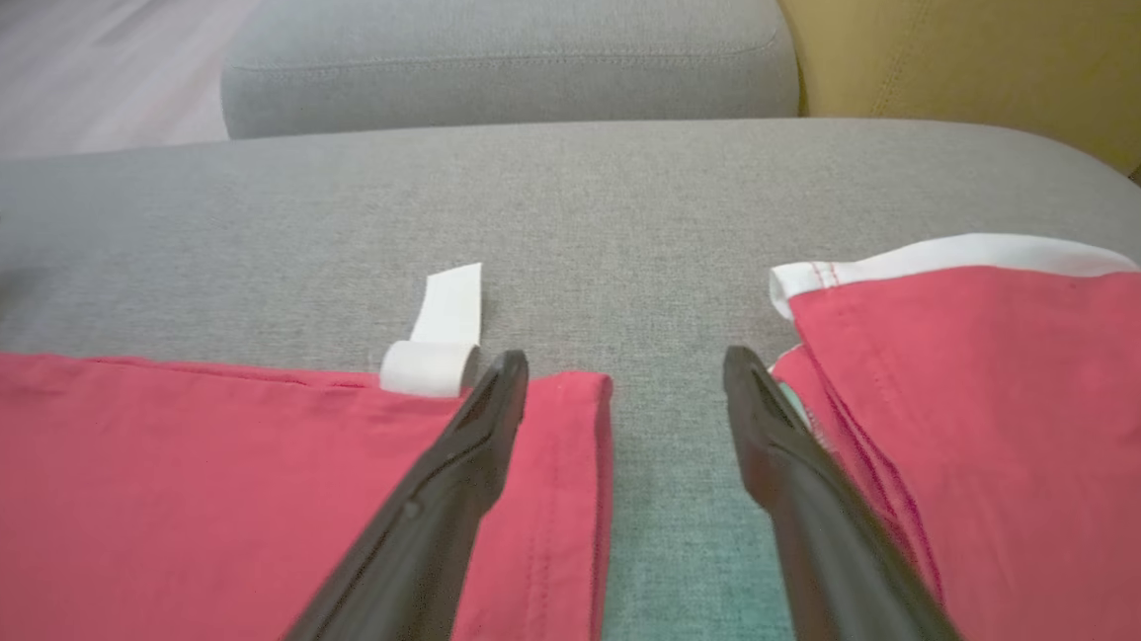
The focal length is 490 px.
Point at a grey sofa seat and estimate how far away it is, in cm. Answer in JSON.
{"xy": [456, 27], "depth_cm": 41.8}
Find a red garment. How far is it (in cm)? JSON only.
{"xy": [194, 479], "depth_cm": 14.5}
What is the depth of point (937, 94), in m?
0.372
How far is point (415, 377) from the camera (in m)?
0.157
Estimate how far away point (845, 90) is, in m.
0.423
